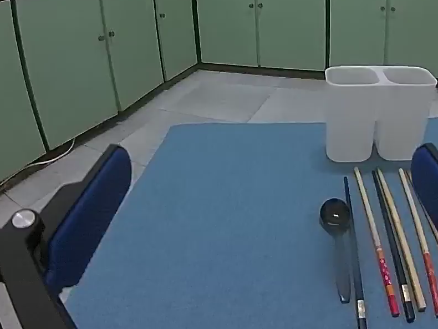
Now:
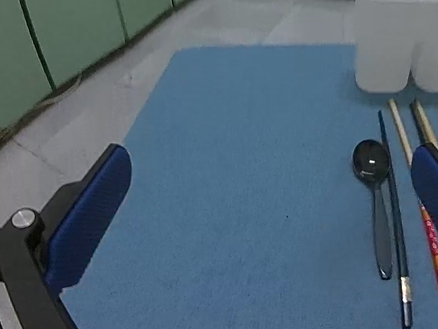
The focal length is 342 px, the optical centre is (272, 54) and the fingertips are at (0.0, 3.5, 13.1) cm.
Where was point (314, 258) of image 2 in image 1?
[286, 286]
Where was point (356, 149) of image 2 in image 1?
[323, 206]
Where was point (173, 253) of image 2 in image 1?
[168, 282]
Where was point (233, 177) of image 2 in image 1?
[219, 225]
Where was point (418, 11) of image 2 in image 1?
[377, 94]
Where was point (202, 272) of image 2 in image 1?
[192, 297]
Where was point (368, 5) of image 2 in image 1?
[335, 90]
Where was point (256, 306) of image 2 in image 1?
[238, 322]
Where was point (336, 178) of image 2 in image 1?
[306, 228]
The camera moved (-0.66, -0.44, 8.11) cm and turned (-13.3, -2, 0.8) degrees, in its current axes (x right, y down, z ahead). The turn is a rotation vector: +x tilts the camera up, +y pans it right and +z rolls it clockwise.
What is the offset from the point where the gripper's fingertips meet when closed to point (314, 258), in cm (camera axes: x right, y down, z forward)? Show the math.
In image 1: (286, 286)
Lens distortion: too large to triangulate
Depth by eye ≈ 22.3 cm
Right of the camera ≈ 3.2 cm
Down from the camera ≈ 15.5 cm
From the fingertips = (right, down, depth) - fingertips = (3.2, 15.5, 22.3) - (0.0, 3.5, 13.1) = (3.2, 12.0, 9.2) cm
Is that point where the fingertips would close? no
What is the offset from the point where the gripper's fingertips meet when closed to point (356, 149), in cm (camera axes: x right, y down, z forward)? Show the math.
In image 1: (323, 206)
Lens distortion: too large to triangulate
Depth by eye ≈ 30.2 cm
Right of the camera ≈ 7.9 cm
Down from the camera ≈ 8.9 cm
From the fingertips = (right, down, depth) - fingertips = (7.9, 8.9, 30.2) - (0.0, 3.5, 13.1) = (7.9, 5.4, 17.1) cm
Is that point where the fingertips would close? no
